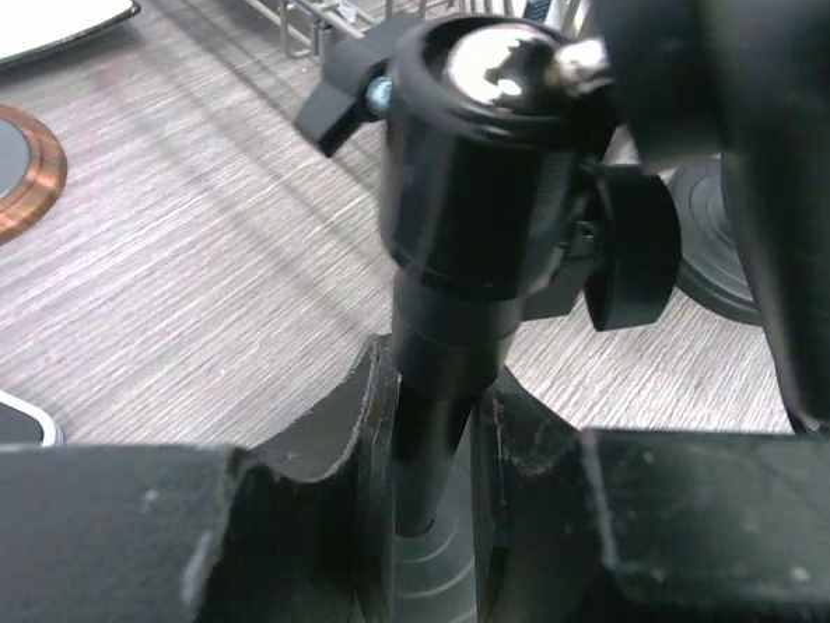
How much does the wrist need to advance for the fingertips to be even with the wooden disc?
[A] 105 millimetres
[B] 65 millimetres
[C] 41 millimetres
A
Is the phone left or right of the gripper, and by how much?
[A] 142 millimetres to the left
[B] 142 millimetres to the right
A
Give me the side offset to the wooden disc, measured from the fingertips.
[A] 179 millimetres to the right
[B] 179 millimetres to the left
B
